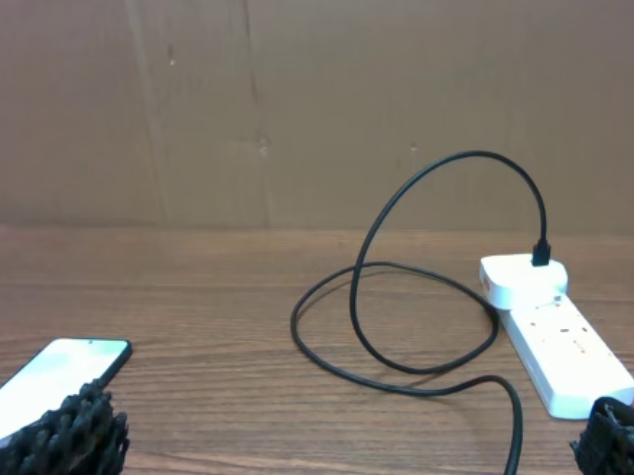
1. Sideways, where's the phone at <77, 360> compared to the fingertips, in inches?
About 9.3 in to the left.
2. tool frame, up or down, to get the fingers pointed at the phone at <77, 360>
Move the gripper down.
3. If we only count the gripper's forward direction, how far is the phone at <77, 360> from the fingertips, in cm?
23.8 cm from the fingertips.
